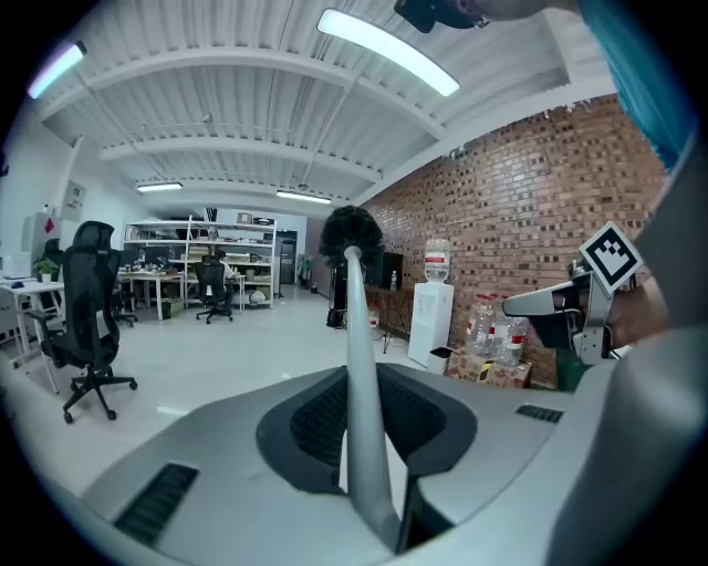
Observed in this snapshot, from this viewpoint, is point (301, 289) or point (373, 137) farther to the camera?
point (301, 289)

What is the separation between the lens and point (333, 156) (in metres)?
2.601

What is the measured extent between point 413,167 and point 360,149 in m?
0.950

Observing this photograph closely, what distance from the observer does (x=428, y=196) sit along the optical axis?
198.9cm

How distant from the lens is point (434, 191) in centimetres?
190.8

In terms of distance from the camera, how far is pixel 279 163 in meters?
2.720

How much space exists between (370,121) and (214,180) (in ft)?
12.316

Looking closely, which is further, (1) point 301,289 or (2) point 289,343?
(1) point 301,289

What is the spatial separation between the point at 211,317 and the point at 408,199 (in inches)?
156.18

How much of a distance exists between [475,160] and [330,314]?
2.965 m

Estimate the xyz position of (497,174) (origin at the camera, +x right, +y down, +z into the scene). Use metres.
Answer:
(1.350, -0.986, 1.185)

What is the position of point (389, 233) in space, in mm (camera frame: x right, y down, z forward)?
(536, -702, 2727)

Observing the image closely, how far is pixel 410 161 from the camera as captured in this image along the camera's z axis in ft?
7.380

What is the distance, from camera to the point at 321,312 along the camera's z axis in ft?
12.209

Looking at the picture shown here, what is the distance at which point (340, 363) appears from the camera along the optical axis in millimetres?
1605

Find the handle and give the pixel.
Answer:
[362,398]

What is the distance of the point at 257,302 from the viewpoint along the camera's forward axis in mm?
3441

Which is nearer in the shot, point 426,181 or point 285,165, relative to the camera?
point 426,181
